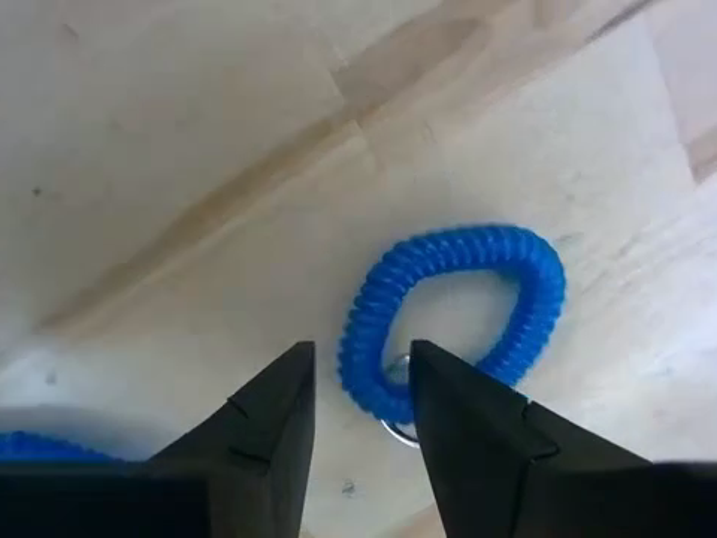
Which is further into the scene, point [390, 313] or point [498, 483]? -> Point [390, 313].
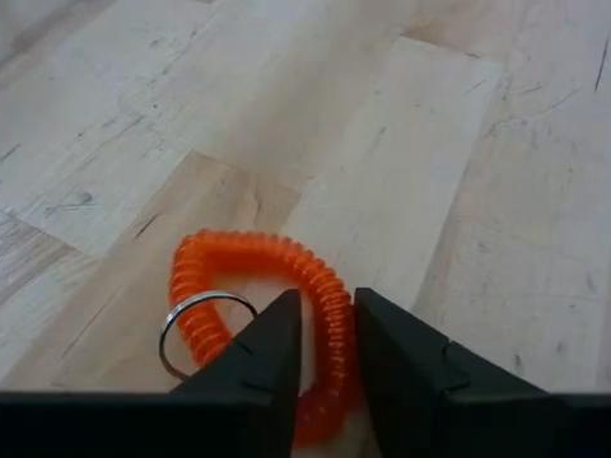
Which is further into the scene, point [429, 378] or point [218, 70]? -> Point [218, 70].
